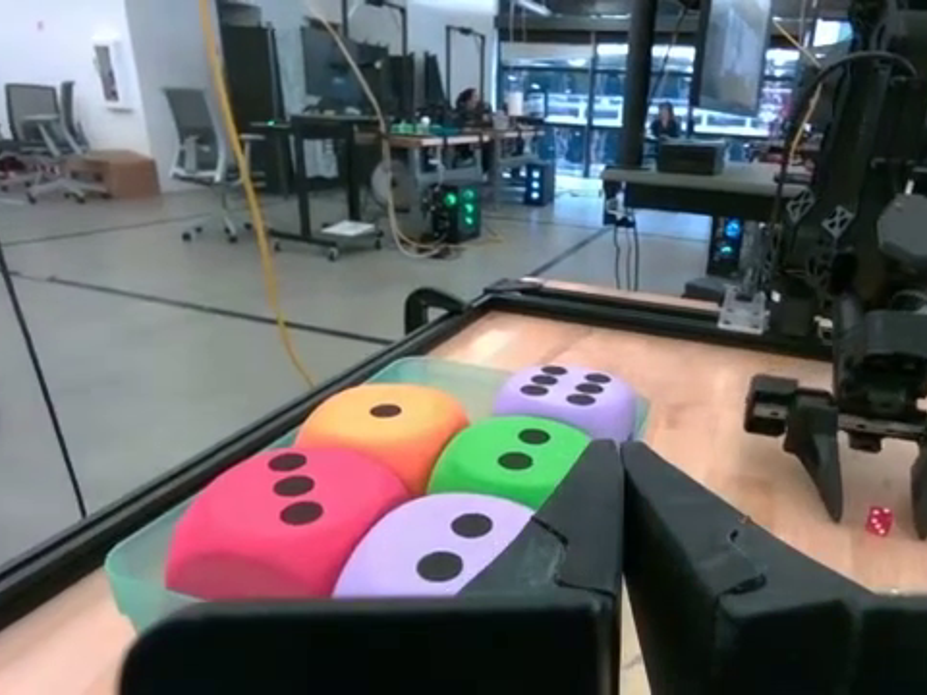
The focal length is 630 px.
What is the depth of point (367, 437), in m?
0.32
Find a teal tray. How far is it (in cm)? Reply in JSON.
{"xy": [470, 383], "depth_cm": 43.7}
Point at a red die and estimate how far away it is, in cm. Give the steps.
Position in the image: (273, 528)
Endpoints: (177, 525), (374, 521)
Span in pixels = √((374 - 177)² + (525 - 521)²) = 197 px
Actual span ≈ 8.0 cm
Distance from the camera = focal length · actual span / span in pixels = 630 · 8.0 / 197 = 25.6 cm
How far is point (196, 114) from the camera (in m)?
5.48
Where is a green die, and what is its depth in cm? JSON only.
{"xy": [508, 460], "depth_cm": 30.4}
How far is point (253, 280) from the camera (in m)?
3.90
